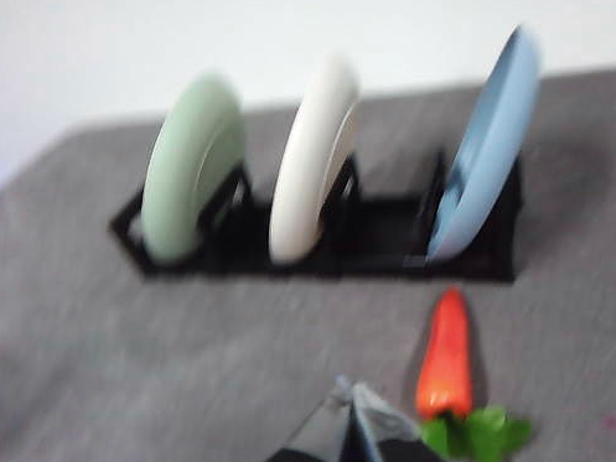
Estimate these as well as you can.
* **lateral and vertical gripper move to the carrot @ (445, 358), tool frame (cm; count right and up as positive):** [6.7, -12.0]
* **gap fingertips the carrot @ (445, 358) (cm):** 27.8
